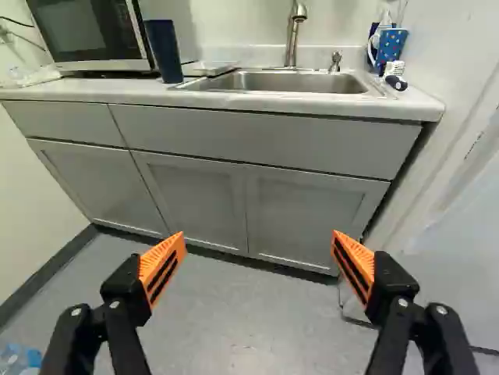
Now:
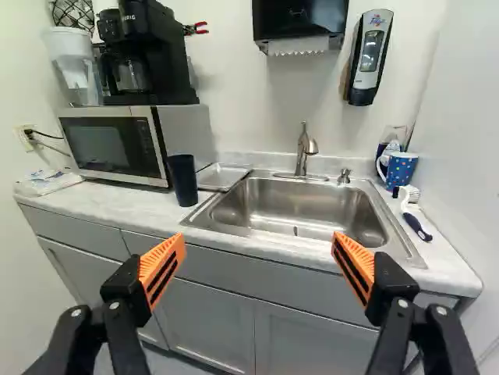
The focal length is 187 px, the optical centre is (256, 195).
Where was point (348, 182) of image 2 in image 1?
[338, 70]
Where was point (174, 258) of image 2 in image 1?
on the gripper
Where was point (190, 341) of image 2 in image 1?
[191, 227]
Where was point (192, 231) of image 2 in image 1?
[180, 92]
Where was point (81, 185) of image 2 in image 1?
[61, 81]
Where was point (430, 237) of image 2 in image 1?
[405, 85]
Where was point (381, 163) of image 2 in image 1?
[373, 46]
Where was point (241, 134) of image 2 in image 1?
[225, 24]
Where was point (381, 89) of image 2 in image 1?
out of view
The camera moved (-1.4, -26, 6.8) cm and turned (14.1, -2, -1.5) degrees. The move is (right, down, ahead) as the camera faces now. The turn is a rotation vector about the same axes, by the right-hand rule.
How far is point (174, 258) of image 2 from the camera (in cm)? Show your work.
In image 1: it moves with the camera, so can't triangulate
Depth: about 16.0 cm
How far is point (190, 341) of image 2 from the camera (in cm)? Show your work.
In image 1: (191, 227)
Lens distortion: small
Corrected for the turn = (191, 227) rotated by (-14.1, 2, 1.5) degrees = (192, 275)
Disparity in y = 275 - 341 = -66 px
Pixels from centre = 275 - 195 = 80 px
Depth = (focal length * move down - pixels from centre * move ahead) / disparity = (187 * (-26) - 80 * 6.8) / (-66) = (-4862 - 544) / (-66) = -5406 / (-66) = 81.9 cm
